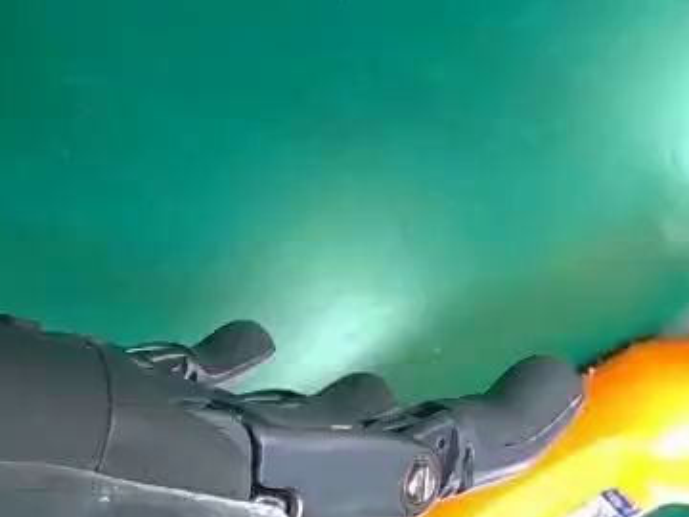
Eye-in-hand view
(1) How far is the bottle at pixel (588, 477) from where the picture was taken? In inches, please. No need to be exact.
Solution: 15 in
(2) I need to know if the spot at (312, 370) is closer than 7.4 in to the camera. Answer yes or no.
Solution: no
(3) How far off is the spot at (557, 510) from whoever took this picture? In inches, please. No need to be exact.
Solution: 15 in
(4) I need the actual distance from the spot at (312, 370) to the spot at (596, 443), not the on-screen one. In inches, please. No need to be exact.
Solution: 5 in
